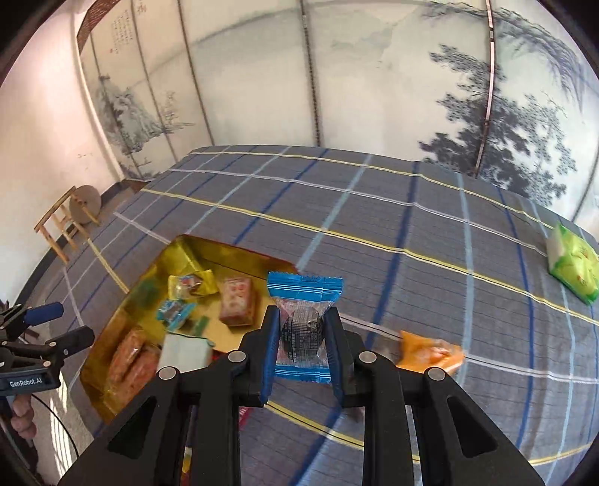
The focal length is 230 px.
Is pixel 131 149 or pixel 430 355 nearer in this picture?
pixel 430 355

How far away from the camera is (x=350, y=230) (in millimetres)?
305

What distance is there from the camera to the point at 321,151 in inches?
19.83

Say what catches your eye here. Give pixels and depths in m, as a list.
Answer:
- grey plaid cloth (411, 243): 0.275 m
- orange crinkled packet (430, 353): 0.148 m

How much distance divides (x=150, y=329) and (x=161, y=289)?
0.178 ft

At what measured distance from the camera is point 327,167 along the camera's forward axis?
0.440m

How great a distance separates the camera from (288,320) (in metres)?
0.110

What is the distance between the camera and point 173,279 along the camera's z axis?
0.787 feet

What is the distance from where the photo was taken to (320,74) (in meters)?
0.505

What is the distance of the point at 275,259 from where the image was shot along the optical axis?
0.216 m

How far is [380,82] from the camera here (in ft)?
1.470

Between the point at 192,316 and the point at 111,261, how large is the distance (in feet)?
0.858

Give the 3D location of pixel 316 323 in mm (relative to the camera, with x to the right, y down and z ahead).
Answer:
(8, 34, 107)

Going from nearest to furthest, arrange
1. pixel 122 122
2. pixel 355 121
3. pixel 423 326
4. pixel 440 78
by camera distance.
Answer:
pixel 423 326 < pixel 440 78 < pixel 355 121 < pixel 122 122

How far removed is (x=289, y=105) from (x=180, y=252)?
595mm

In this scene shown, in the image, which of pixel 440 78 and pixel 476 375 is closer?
pixel 476 375

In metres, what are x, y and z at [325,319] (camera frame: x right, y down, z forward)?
(0.012, 0.031, 0.103)
